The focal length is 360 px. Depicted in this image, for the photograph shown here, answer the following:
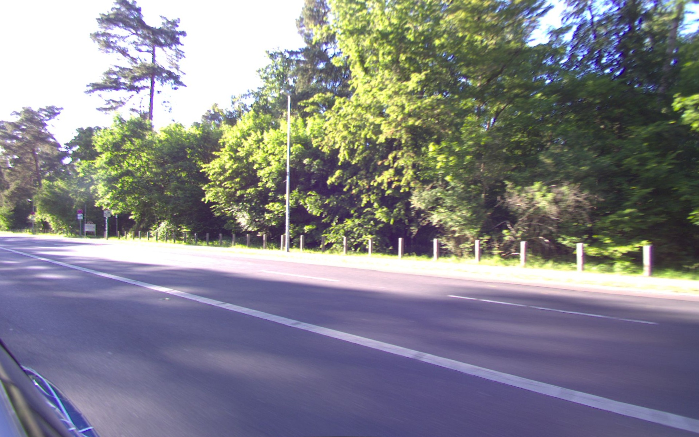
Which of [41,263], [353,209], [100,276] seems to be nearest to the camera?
[100,276]

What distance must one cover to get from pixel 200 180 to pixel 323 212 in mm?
16293

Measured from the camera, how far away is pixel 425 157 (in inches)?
683

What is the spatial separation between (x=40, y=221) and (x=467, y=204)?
66420mm

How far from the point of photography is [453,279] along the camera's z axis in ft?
30.1

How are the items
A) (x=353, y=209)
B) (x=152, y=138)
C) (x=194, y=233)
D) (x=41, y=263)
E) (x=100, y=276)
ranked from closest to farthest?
1. (x=100, y=276)
2. (x=41, y=263)
3. (x=353, y=209)
4. (x=194, y=233)
5. (x=152, y=138)

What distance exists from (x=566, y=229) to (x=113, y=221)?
51059mm

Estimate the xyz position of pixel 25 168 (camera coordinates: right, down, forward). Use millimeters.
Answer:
(-45631, -6815, 52028)

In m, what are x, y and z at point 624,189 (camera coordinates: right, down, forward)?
(10.97, -1.03, 14.18)

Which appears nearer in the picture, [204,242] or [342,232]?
[342,232]

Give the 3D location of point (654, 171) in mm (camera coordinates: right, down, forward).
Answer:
(10832, -1552, 12665)

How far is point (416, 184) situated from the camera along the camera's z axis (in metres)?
18.7

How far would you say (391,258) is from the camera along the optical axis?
661 inches

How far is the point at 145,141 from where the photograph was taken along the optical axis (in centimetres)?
3232

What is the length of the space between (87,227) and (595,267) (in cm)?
5272

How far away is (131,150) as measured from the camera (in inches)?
1383

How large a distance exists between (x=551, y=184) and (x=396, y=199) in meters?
7.38

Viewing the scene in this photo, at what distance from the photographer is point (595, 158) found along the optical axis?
13.0 meters

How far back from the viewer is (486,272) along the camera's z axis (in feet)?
36.7

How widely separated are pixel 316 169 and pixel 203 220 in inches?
610

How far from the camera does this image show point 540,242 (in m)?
14.1

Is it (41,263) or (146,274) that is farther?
(41,263)

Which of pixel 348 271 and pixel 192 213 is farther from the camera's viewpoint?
pixel 192 213
